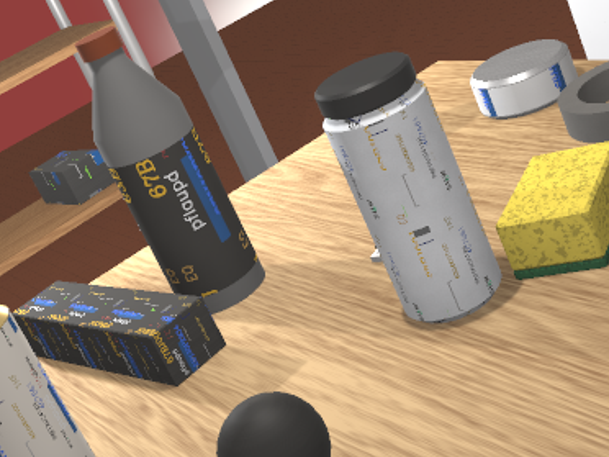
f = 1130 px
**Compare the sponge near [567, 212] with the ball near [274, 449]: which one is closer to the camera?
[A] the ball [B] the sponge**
A

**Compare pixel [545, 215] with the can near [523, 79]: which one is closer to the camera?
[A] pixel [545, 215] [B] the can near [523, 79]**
A

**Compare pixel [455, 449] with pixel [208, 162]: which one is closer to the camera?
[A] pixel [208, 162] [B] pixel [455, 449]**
B

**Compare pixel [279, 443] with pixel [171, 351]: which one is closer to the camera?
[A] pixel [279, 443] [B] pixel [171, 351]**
A

